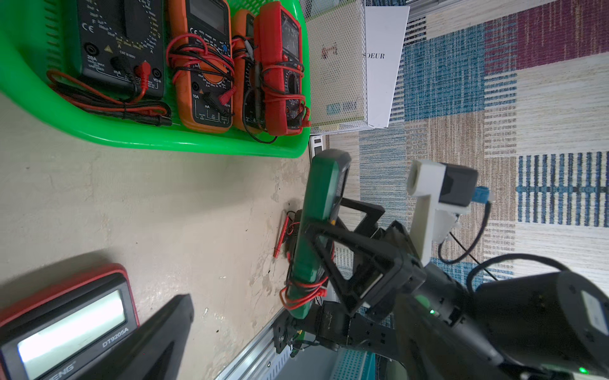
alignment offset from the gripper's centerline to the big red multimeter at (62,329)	left by 18.5 cm; down by 8.6 cm
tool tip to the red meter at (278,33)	31.7 cm
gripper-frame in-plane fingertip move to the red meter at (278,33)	left by 2.2 cm; up by 12.9 cm
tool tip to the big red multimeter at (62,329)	20.8 cm
